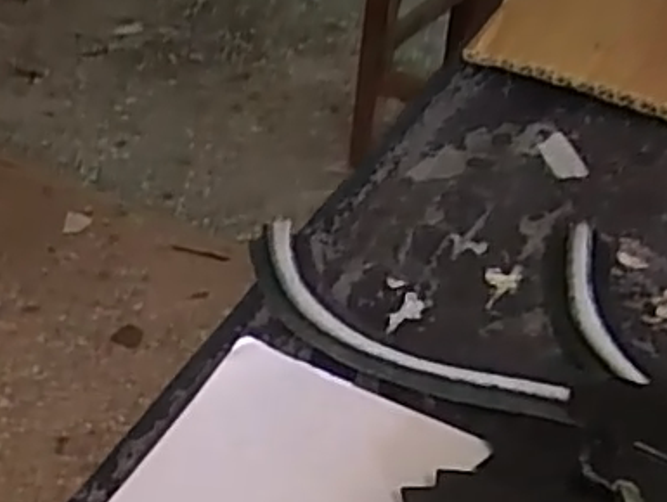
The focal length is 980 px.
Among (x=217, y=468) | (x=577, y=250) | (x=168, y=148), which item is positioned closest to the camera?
(x=217, y=468)

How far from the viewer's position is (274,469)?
0.763 ft

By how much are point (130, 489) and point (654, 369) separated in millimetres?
140

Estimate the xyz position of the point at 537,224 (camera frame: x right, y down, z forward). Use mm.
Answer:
(64, -8, 316)

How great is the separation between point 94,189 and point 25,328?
350 millimetres

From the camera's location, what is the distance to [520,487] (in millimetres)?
233

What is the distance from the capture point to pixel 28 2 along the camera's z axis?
222.9 cm

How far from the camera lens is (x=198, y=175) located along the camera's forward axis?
5.340 ft

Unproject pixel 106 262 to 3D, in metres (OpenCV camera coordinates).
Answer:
(-0.349, 0.017, 1.486)

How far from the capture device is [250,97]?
1.859m

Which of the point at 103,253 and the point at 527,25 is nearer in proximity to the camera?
the point at 527,25

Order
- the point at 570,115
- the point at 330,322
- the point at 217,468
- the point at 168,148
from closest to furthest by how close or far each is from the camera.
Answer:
the point at 217,468
the point at 330,322
the point at 570,115
the point at 168,148

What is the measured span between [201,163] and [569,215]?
4.536 feet

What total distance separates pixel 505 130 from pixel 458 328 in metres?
0.103

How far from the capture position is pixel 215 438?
9.53 inches

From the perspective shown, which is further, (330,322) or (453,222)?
(453,222)

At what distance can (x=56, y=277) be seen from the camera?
146.0 cm

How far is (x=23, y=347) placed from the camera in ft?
4.360

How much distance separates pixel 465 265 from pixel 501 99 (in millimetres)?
92

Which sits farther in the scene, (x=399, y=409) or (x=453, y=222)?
(x=453, y=222)

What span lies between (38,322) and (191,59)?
80.2cm

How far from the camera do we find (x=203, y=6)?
85.33 inches

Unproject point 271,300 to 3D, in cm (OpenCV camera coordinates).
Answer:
(-1.8, 1.4, 28.4)
